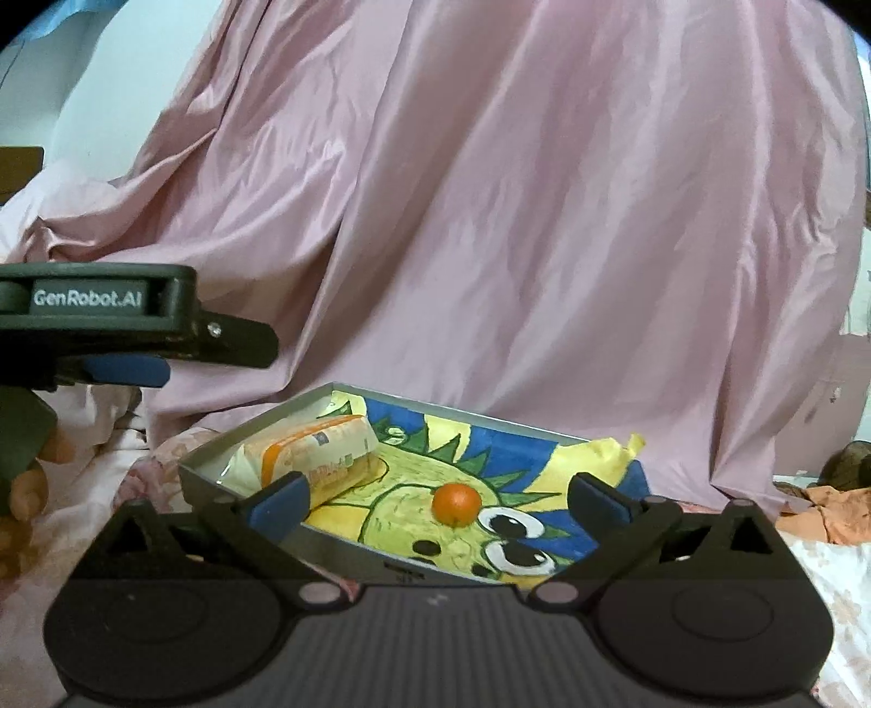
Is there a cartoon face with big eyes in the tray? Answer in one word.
Yes

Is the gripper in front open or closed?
The gripper in front is open.

Planning a pinch grasp on the small orange at pixel <456, 505>: how wide is it, in inches? Leave out the unit.
1.5

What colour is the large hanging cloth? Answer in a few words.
Dusty pink

